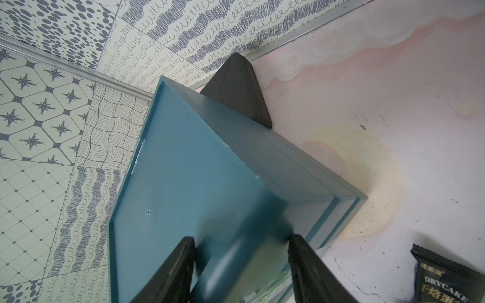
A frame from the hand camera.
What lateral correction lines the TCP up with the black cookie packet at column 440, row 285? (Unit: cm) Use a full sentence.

The lateral shift required before the jaws line up with the black cookie packet at column 440, row 285 is 19.0 centimeters to the right.

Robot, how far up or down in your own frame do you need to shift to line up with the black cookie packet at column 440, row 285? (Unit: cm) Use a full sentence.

From the hand camera's perspective, the black cookie packet at column 440, row 285 is offset from the gripper centerline by 9.4 centimeters down.

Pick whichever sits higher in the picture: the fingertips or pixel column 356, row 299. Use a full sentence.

The fingertips are higher in the picture.

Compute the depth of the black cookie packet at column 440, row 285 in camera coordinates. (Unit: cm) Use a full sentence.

The depth at the black cookie packet at column 440, row 285 is 16.2 centimeters.

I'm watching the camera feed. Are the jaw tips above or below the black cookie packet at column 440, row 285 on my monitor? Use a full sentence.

The jaw tips appear above the black cookie packet at column 440, row 285 in the image.

